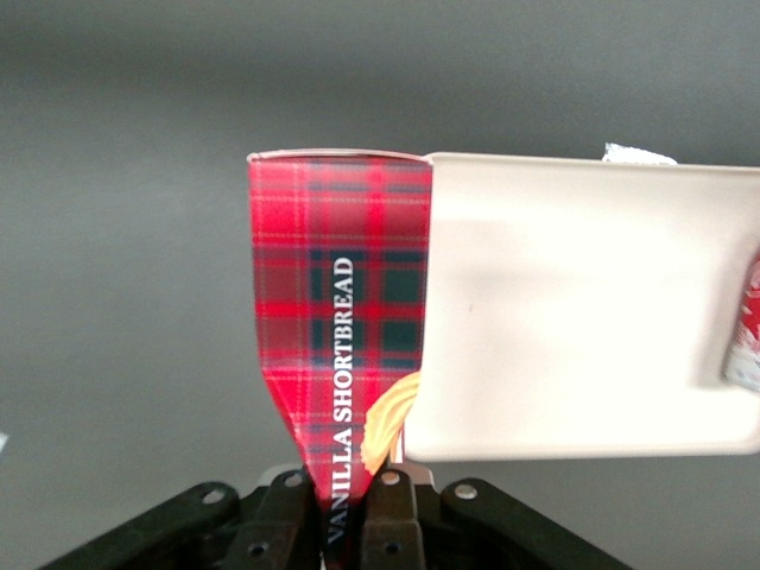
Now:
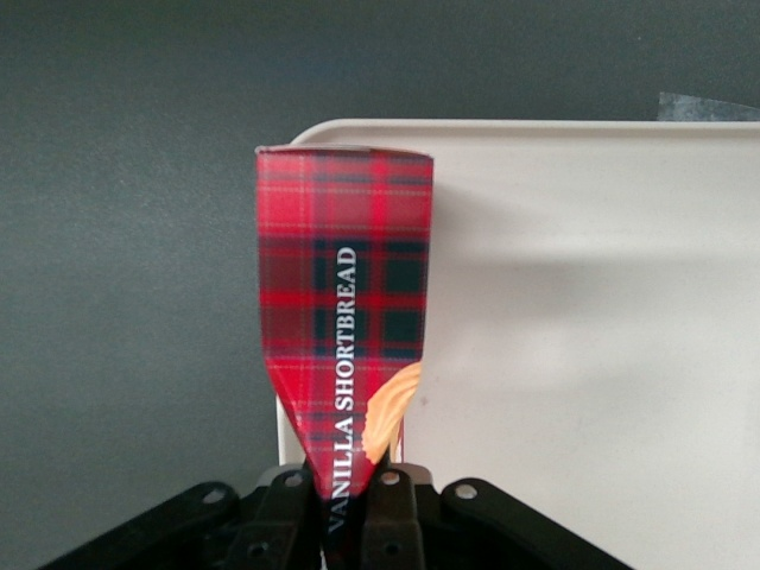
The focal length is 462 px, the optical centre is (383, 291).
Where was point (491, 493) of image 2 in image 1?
on the gripper
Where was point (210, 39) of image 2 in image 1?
[366, 103]
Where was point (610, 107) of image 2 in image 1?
[578, 149]
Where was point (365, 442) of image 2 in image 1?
moved
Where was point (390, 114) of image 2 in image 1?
[459, 148]
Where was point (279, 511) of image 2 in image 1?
on the gripper
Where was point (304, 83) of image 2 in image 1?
[414, 129]
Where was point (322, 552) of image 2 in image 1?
on the gripper
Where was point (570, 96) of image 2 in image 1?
[556, 142]
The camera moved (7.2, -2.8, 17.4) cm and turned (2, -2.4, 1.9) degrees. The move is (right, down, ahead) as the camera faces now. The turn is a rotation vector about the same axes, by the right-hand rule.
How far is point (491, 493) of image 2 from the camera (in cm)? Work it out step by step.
In image 1: it moves with the camera, so can't triangulate
Depth ≈ 10.8 cm
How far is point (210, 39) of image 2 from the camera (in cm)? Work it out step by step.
In image 1: (366, 103)
Lens distortion: small
Without the rotation = (366, 103) rotated by (-2, 2.4, -1.9) degrees = (380, 122)
Shift in x = 380 - 210 = 170 px
Pixels from centre = 380 - 383 = -3 px
Depth = (focal length × move right - pixels from centre × move ahead) / shift = (462 × 7.2 - (-3) × 17.4) / 170 = (3326.4 - (-52.2)) / 170 = 3378.6 / 170 = 19.9 cm
